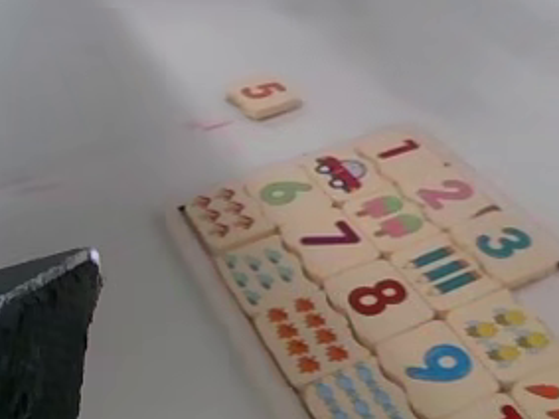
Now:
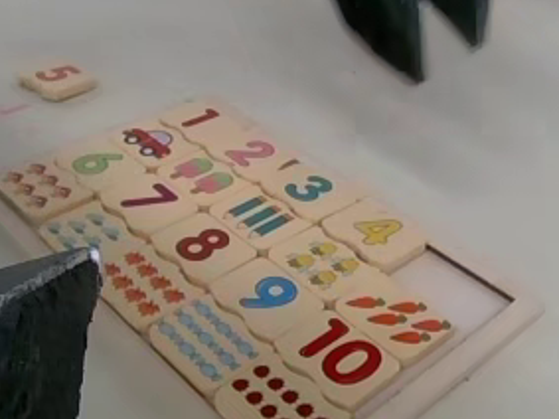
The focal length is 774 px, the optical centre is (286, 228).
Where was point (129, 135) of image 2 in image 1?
[322, 163]
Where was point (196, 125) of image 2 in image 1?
[393, 157]
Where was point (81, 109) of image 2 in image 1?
[280, 132]
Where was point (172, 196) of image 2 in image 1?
[354, 237]
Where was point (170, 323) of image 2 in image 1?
[328, 385]
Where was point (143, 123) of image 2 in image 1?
[338, 151]
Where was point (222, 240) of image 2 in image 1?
[398, 294]
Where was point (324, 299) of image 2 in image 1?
[501, 380]
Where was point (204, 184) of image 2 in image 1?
[390, 227]
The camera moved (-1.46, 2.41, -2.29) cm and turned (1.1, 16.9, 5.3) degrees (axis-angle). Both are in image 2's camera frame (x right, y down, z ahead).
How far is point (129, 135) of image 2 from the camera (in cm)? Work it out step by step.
Match in image 1: (322, 163)
Lens distortion: small
Without the rotation = (322, 163) rotated by (-1.1, -16.9, -5.3) degrees = (84, 184)
Shift in y = 184 - 135 = 49 px
Pixels from centre = 184 - 228 = -44 px
Depth = (focal length × move down - pixels from centre × move ahead) / shift = (774 × 2.41 - (-44) × (-2.29)) / 49 = (1865.34 - 100.76) / 49 = 1764.58 / 49 = 36.0 cm
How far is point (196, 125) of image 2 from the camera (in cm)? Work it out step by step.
Match in image 1: (393, 157)
Lens distortion: small
Without the rotation = (393, 157) rotated by (-1.1, -16.9, -5.3) degrees = (157, 173)
Shift in y = 173 - 125 = 48 px
Pixels from centre = 173 - 228 = -55 px
Depth = (focal length × move down - pixels from centre × move ahead) / shift = (774 × 2.41 - (-55) × (-2.29)) / 48 = (1865.34 - 125.95) / 48 = 1739.39 / 48 = 36.2 cm
